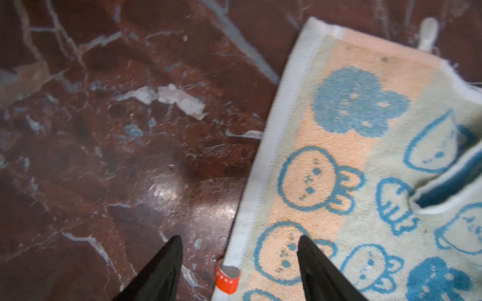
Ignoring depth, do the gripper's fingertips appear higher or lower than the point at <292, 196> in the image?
Lower.
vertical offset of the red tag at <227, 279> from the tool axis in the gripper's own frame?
Down: 5.4 cm.
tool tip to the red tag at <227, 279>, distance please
5.6 cm.
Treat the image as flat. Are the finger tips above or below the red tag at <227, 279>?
Above.
